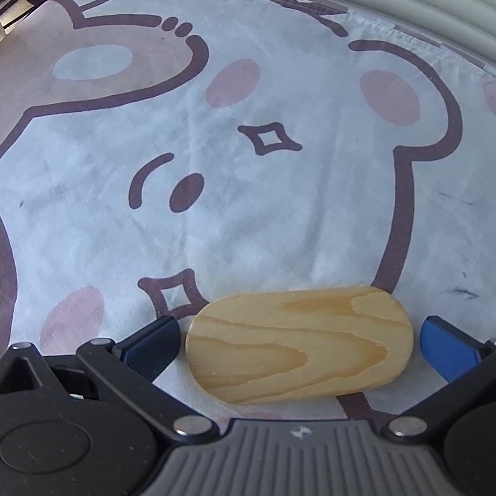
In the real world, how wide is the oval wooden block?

4.3 cm.

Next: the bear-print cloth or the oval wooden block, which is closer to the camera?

The oval wooden block.

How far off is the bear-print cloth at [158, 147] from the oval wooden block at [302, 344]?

13.2 cm.

